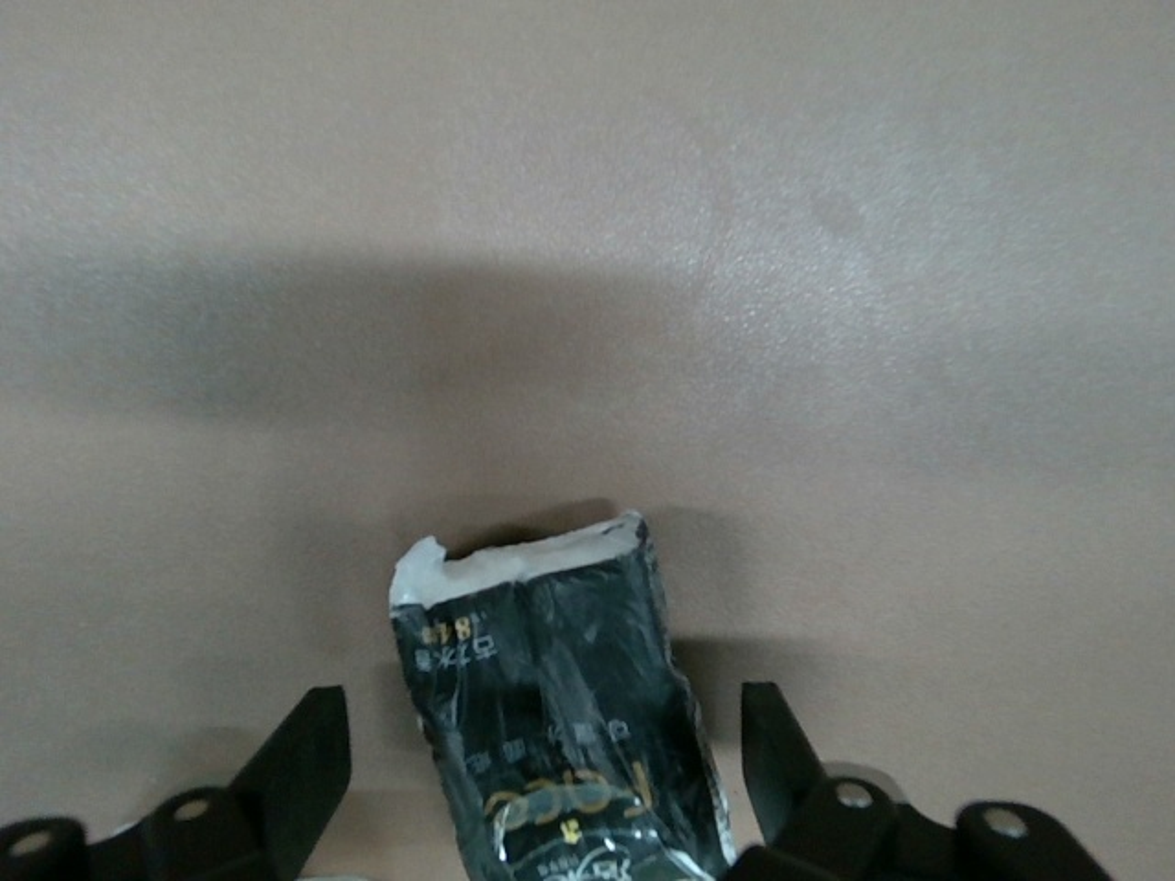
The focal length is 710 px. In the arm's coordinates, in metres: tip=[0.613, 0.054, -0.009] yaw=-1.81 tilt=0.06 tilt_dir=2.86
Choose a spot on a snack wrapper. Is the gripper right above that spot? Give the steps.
Snack wrapper: pixel (551, 725)
Going straight down, the gripper lands at: (545, 701)
Error right in the image ≈ 0.004 m
Error up in the image ≈ 0.016 m, ignoring height (the point only appears below the landing spot because of the viewpoint)
Image right, in the arm's axes = (cos(yaw), sin(yaw)) = (cos(-1.81), sin(-1.81)) = (-0.237, -0.972)
Image up, in the arm's axes = (-sin(yaw), cos(yaw)) = (0.972, -0.237)
Move = error right × image right + error up × image up = 0.004 × (-0.237, -0.972) + 0.016 × (0.972, -0.237) = (0.015, -0.008) m
Goal = tip + move = (0.613, 0.054) + (0.015, -0.008) = (0.628, 0.046) m
Distance to move = √(0.015² + (-0.008)²) = 0.017 m
Lined up (within 0.02 m)? 0.017 < 0.02, so yes
